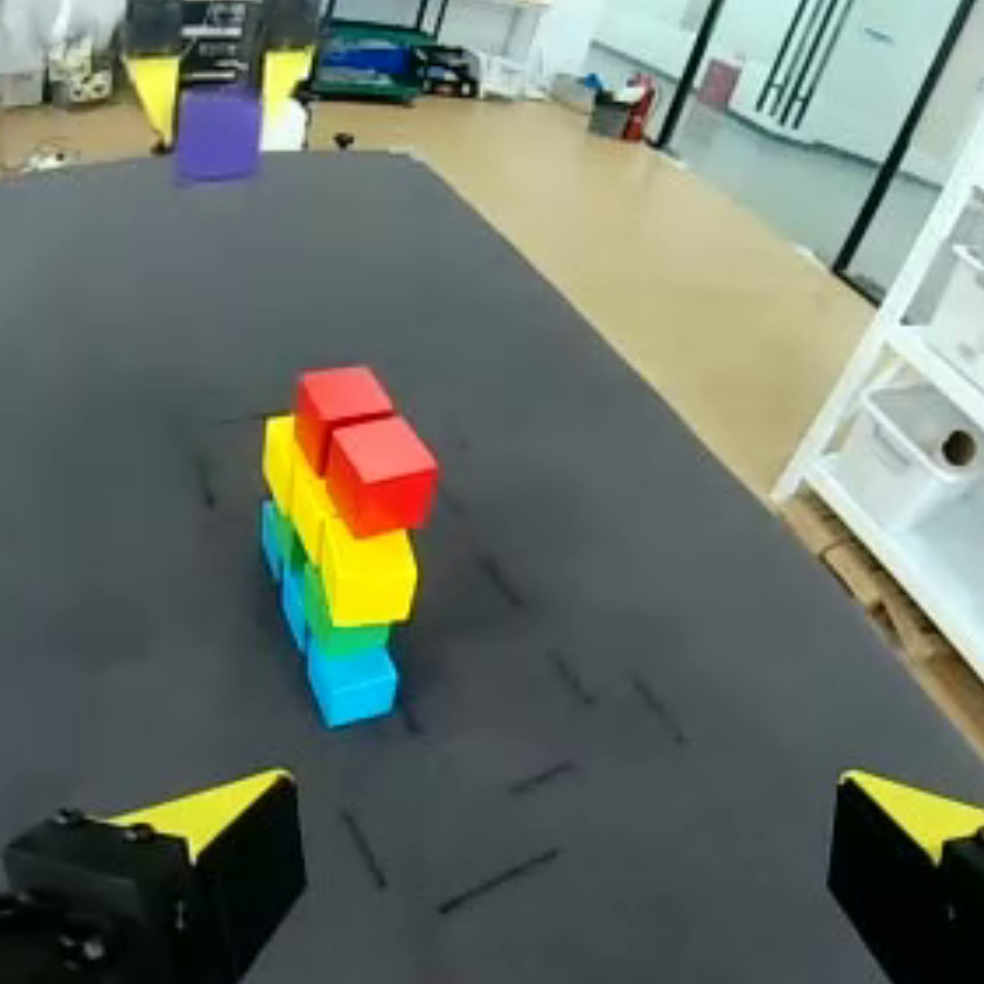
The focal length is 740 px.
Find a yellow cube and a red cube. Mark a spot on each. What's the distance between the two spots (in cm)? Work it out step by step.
Yellow cube: pixel (365, 569), depth ≈ 26.3 cm
Red cube: pixel (379, 463), depth ≈ 25.4 cm
Offset across the image ≈ 3.9 cm
Depth offset = 26.3 − 25.4 = 0.9 cm
Distance = √(offset across the image² + depth offset²) = √(3.9² + 0.9²) = 4.0 cm
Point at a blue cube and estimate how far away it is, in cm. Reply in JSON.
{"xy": [355, 688], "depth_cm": 29.0}
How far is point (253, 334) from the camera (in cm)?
47.5
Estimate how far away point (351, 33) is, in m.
3.276
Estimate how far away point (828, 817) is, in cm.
34.6
